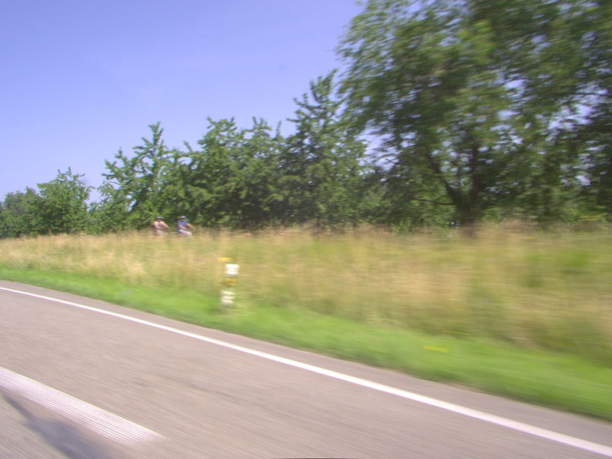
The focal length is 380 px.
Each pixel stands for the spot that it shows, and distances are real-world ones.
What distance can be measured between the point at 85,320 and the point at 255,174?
1724 cm

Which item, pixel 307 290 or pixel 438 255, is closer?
pixel 438 255

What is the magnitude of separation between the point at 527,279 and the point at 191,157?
21.2m

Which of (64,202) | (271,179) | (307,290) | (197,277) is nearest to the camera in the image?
(307,290)

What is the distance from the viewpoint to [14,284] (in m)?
12.8

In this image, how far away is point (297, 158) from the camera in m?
24.2

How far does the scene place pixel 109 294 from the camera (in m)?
9.38

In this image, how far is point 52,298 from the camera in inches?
379

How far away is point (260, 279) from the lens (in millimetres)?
9742

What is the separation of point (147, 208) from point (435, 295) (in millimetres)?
24405

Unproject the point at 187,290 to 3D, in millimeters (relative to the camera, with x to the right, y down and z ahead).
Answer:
(-3257, 1601, 10369)

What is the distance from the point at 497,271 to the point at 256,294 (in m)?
5.14

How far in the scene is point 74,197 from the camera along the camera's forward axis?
3969 cm

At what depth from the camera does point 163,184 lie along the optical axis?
28775 millimetres

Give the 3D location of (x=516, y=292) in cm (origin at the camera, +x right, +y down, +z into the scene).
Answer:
(347, 100, 609)

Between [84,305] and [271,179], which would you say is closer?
[84,305]

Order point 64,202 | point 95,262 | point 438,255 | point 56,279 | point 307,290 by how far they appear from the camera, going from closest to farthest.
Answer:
point 438,255 → point 307,290 → point 56,279 → point 95,262 → point 64,202

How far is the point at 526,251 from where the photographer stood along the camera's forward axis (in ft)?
22.5

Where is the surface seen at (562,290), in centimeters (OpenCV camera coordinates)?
(407, 94, 584)

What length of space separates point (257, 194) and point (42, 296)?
14.9 meters

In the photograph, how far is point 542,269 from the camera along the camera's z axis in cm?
634

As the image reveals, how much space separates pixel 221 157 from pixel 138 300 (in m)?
17.0

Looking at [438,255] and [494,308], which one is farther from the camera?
[438,255]
